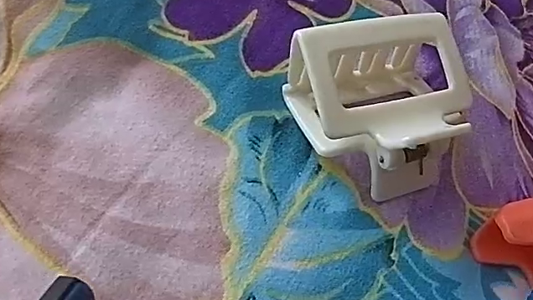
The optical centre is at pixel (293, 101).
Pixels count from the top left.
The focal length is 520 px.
Query: If the camera's axes are x right, y up, z forward, what are the coordinates of the cream plastic clip relative to the camera, in cm?
Result: (1.4, 1.2, 14.6)
